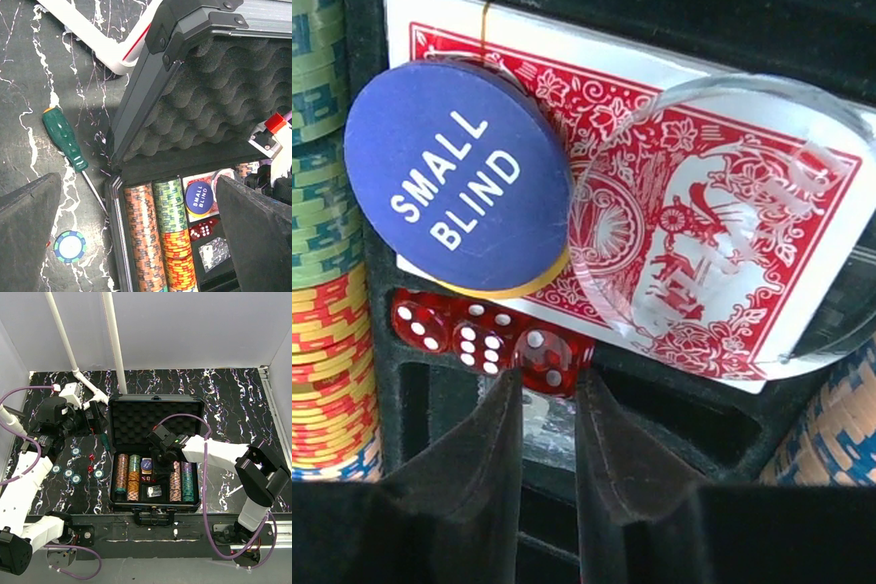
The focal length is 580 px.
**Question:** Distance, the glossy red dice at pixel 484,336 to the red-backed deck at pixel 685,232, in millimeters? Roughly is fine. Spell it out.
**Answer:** Sixty-four millimetres.

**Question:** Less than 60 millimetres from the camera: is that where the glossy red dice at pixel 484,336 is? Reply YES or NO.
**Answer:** NO.

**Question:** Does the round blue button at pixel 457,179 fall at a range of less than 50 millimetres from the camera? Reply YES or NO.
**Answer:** NO.

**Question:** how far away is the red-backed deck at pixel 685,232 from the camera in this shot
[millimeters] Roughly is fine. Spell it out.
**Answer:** One hundred six millimetres.

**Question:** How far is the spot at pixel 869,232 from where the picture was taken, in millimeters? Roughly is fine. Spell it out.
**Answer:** Ninety-six millimetres.

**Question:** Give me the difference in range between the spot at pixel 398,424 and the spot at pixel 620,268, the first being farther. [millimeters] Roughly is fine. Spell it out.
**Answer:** Sixty-nine millimetres.

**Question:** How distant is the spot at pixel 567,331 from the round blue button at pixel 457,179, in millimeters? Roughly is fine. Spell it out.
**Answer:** Forty-eight millimetres.

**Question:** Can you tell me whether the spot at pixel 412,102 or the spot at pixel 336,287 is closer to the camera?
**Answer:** The spot at pixel 412,102.

